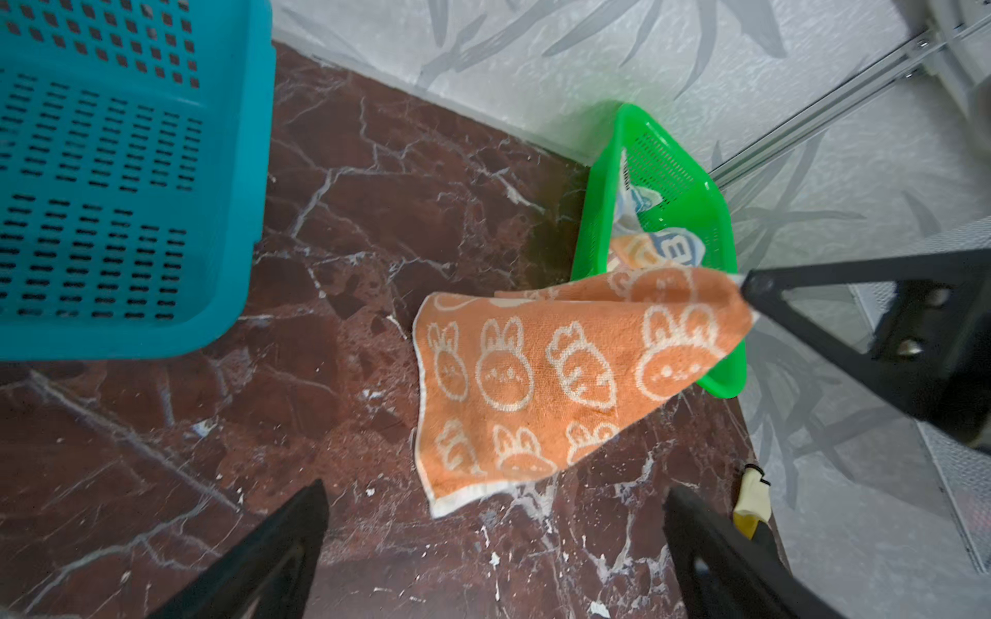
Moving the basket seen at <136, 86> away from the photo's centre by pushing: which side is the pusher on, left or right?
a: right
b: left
a
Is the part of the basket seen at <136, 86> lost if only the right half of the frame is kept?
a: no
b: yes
b
